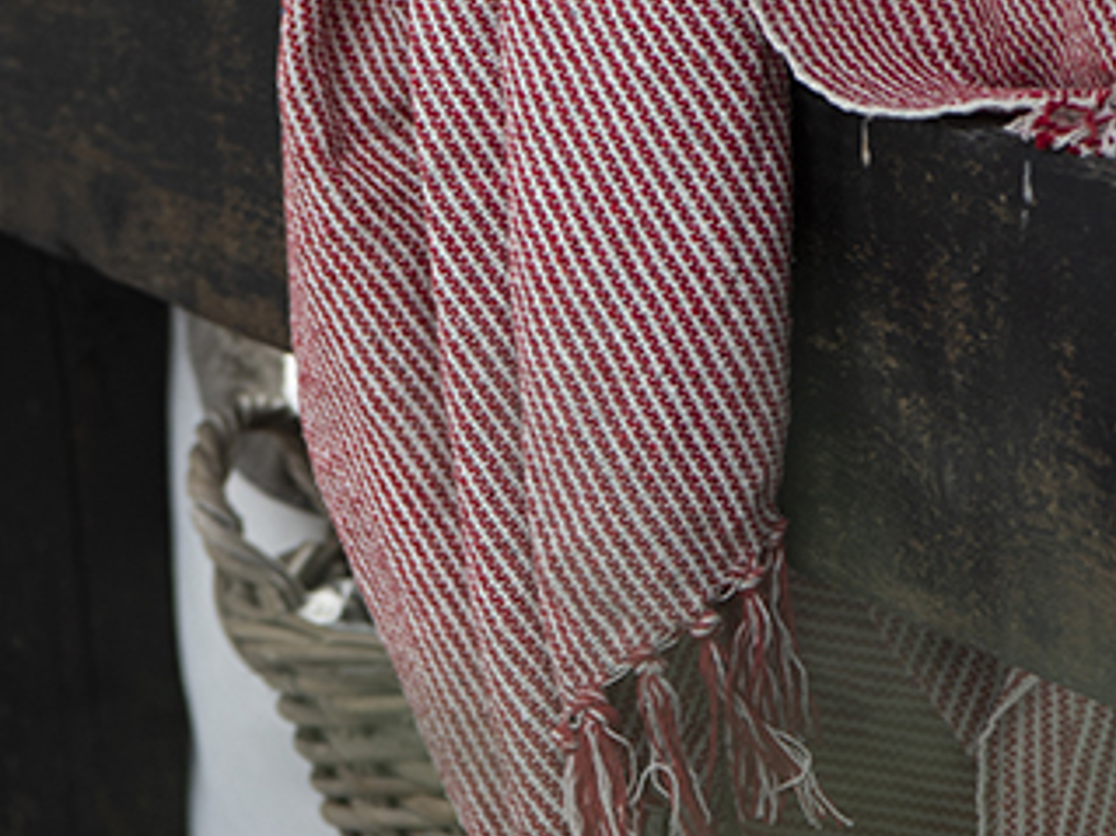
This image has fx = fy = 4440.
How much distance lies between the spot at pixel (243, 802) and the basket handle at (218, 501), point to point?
0.21 m
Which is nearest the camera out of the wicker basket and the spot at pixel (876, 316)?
the spot at pixel (876, 316)
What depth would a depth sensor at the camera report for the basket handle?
1.62 m
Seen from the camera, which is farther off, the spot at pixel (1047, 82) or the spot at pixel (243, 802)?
the spot at pixel (243, 802)
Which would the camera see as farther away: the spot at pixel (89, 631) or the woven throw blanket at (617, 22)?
the spot at pixel (89, 631)
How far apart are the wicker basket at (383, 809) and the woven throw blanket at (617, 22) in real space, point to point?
0.38 m
